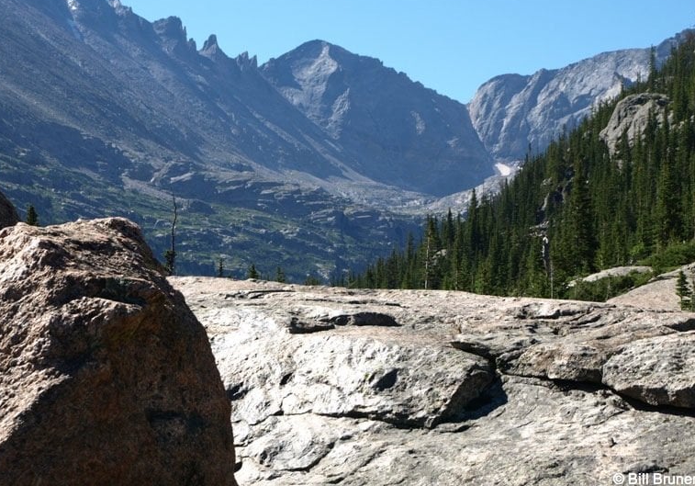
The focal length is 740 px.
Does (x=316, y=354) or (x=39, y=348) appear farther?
(x=316, y=354)

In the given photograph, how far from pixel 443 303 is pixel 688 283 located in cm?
4219

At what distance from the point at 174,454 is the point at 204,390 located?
99cm

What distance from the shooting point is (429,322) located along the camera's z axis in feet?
54.7

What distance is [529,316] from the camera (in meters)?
16.3

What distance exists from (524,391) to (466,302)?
5.72 m

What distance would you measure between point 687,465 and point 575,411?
2263 millimetres

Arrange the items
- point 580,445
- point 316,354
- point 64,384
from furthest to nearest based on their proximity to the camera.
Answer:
point 316,354
point 580,445
point 64,384

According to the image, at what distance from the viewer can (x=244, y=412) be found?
47.4ft

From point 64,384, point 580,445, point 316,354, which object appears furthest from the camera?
point 316,354

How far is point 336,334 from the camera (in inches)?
598

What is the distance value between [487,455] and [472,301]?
24.6 feet

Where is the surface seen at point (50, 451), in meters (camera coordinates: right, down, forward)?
(-3.11, 2.18, 7.78)

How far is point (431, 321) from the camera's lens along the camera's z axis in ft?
54.9

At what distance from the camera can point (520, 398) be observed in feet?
42.1

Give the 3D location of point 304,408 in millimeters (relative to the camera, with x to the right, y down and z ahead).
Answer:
(-809, 3100, 13968)

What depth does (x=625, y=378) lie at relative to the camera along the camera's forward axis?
39.2 feet

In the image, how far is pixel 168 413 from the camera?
8.81 metres

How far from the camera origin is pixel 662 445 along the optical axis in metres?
10.7

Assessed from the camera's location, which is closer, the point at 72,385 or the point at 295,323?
the point at 72,385

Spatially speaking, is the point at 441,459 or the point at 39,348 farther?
the point at 441,459

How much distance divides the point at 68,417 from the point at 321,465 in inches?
218

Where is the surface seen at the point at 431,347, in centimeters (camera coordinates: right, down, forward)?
(158, 198, 1410)
